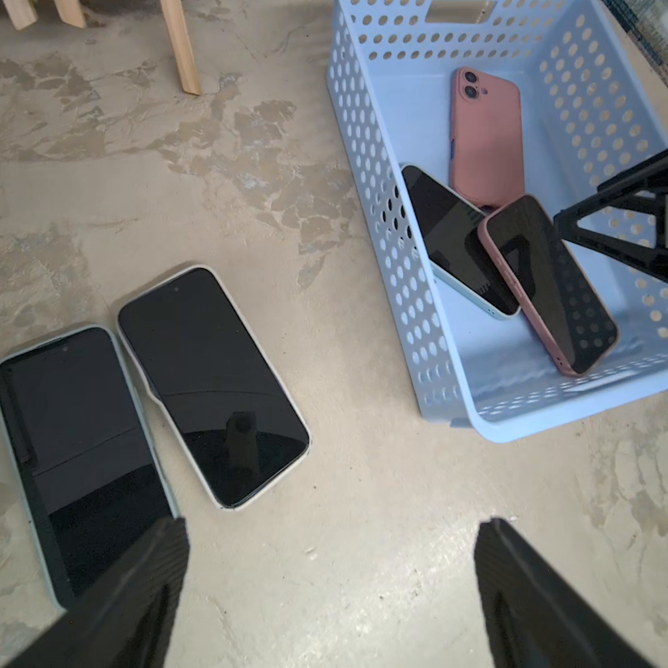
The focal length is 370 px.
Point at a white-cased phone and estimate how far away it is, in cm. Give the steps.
Pixel: (212, 387)
Edge pixels: (157, 285), (271, 485)
Size in pixels = √((271 - 157)² + (485 - 285)²) = 230 px
True size ≈ 14.7 cm
Depth = focal length · true size / size in pixels = 370 · 14.7 / 230 = 23.6 cm
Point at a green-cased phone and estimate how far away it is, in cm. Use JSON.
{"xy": [78, 451], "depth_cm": 22.1}
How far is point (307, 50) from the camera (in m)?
0.359
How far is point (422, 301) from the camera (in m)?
0.244
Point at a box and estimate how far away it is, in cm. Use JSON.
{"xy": [397, 232], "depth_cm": 26.2}
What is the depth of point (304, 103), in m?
0.341
